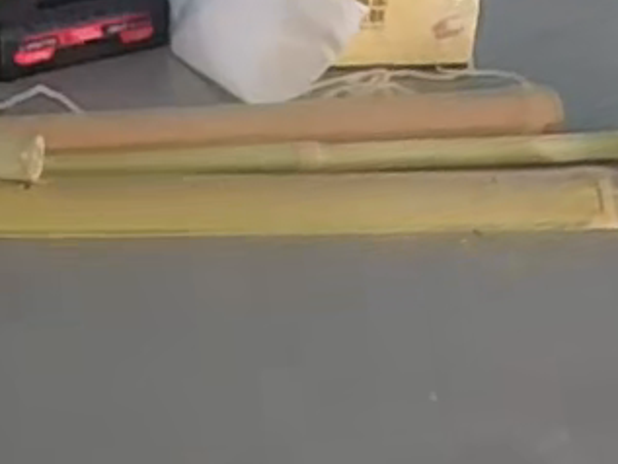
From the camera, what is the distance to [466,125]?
577mm

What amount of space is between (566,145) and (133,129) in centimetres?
21.3

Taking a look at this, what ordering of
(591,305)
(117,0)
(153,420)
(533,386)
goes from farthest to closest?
(117,0) > (591,305) > (533,386) > (153,420)

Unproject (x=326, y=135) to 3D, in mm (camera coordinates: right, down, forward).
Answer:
(8, -47, 556)

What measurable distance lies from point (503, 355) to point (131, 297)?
0.497ft

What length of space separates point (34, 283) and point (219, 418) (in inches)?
4.14

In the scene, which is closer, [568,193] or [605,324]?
[605,324]

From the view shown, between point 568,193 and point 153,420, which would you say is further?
point 568,193

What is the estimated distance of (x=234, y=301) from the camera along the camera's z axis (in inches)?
18.09

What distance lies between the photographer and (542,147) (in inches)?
22.40

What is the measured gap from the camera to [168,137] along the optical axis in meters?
0.535

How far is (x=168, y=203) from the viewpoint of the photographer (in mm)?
501

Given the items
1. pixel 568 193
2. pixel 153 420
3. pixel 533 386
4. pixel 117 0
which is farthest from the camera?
pixel 117 0

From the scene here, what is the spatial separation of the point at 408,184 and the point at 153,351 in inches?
6.34

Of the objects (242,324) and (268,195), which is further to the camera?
(268,195)

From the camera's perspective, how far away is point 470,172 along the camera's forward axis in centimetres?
54.3

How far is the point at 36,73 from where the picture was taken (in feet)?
1.958

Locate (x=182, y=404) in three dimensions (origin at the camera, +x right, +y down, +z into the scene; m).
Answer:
(-0.047, 0.064, 0.413)

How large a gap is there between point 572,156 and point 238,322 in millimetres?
207

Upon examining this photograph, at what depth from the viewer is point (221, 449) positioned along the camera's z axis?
398mm

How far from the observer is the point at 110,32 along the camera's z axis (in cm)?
61.0

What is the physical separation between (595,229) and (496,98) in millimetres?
98

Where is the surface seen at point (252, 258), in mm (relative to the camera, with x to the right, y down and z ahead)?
(-24, 11, 483)
